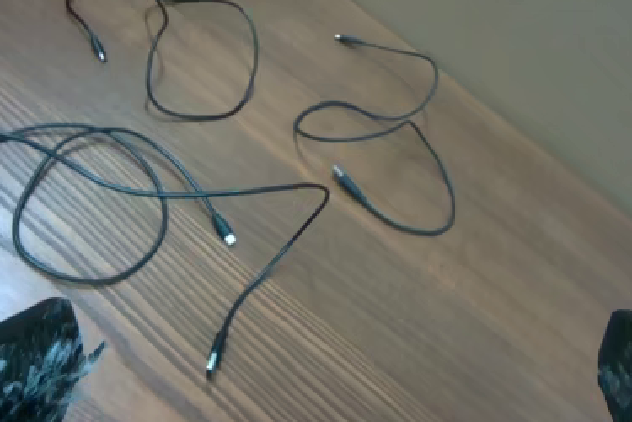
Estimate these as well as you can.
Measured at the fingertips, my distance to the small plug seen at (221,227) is 38.8 centimetres.
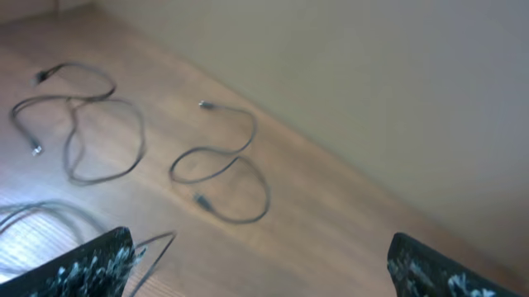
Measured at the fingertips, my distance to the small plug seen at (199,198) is 42.8 centimetres.
